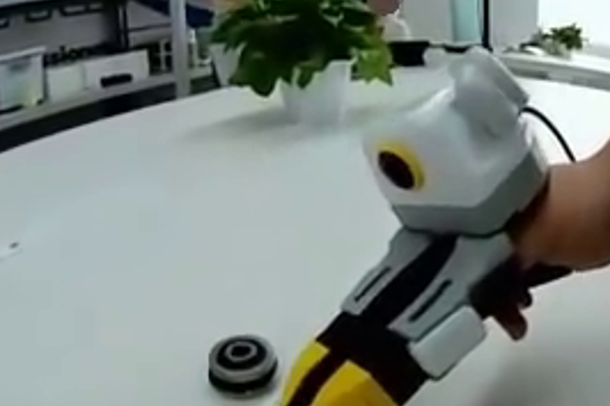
> the wheel, width
[mm]
41 mm
> how far away is the potted plant located at (296, 37) from the wheel located at (244, 365)
[mm]
723 mm
> As seen in the photo, which lies farther from the camera: the potted plant or the wheel?
The potted plant
